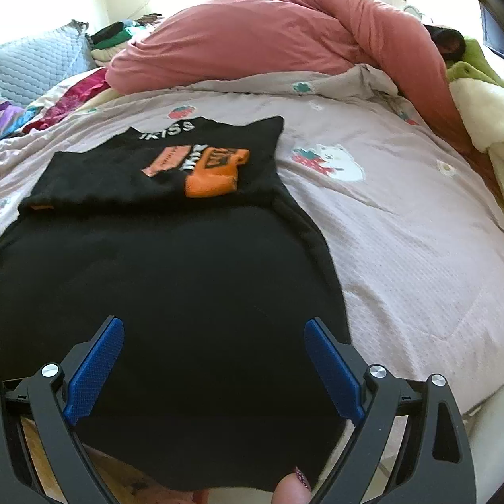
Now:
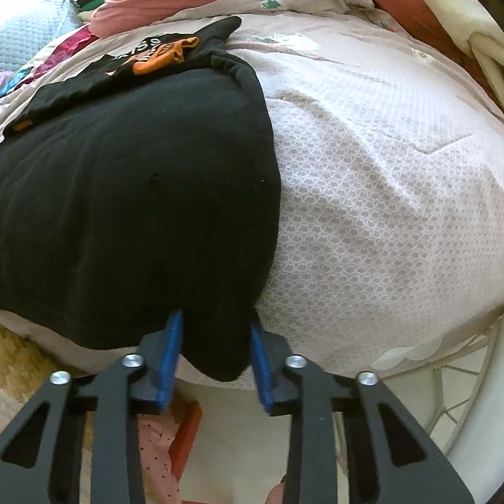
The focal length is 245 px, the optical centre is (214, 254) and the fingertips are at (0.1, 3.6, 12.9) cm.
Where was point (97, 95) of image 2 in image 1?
[140, 210]
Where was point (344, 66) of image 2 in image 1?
[392, 218]
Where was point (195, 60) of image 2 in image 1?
[254, 194]
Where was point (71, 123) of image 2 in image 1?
[119, 253]
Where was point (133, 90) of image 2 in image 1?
[185, 220]
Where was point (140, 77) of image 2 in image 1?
[191, 200]
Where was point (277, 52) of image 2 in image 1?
[330, 189]
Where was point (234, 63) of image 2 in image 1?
[306, 228]
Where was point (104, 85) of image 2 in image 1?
[150, 200]
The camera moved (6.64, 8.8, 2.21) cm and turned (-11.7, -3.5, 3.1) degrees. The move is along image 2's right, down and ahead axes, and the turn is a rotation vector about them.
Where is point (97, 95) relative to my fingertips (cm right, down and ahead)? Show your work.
Same point in image 1: (140, 210)
Lens distortion: too large to triangulate
Estimated depth ≈ 20.6 cm
Right of the camera ≈ -12.9 cm
Down from the camera ≈ -17.6 cm
From the fingertips = (right, down, depth) - fingertips = (-12.9, -17.6, 20.6) - (0.1, 3.6, 12.9) = (-13.0, -21.2, 7.7) cm
If I closed now, would that point be between the fingertips? no
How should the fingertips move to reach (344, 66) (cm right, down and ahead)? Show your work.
Same point in image 1: (392, 218)
Lens distortion: too large to triangulate
Estimated depth ≈ 14.7 cm
Right of the camera ≈ 11.8 cm
Down from the camera ≈ -17.0 cm
From the fingertips = (right, down, depth) - fingertips = (11.8, -17.0, 14.7) - (0.1, 3.6, 12.9) = (11.7, -20.6, 1.8) cm
If I closed now, would that point be between the fingertips? no
